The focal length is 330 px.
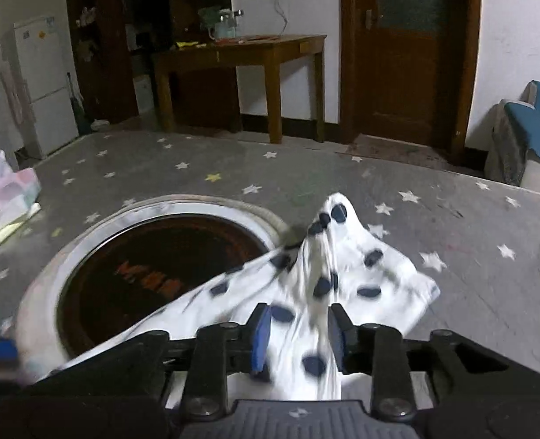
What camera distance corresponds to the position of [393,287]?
0.259 meters

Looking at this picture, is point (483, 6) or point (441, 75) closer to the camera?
point (483, 6)

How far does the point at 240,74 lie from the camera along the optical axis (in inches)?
90.92

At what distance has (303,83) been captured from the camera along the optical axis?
213.3cm

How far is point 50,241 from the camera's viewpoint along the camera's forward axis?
375mm

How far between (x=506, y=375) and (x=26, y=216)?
0.590 m

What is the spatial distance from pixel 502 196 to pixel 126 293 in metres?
0.499

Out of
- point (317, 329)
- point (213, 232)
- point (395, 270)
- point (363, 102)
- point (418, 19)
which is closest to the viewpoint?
point (317, 329)

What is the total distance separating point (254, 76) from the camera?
2.272 m

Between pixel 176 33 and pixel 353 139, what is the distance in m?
1.733

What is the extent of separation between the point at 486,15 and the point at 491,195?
5.681 ft

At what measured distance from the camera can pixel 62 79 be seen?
2.632 metres

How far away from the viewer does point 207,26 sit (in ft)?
7.237

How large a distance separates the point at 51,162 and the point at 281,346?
2.326ft

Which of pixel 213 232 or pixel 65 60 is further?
pixel 65 60

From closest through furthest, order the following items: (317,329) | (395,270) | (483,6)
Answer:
(317,329) → (395,270) → (483,6)

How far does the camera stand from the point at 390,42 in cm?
187.3

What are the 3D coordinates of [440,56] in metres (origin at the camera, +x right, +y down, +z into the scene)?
(1.095, -1.094, 1.752)

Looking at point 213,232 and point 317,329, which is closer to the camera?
point 317,329

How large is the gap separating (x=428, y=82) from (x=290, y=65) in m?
0.958

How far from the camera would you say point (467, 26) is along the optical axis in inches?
54.83

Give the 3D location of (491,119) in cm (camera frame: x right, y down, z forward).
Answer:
(136.2, -64.3, 163.1)

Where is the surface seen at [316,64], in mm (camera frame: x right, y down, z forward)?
(290, -1033, 1989)
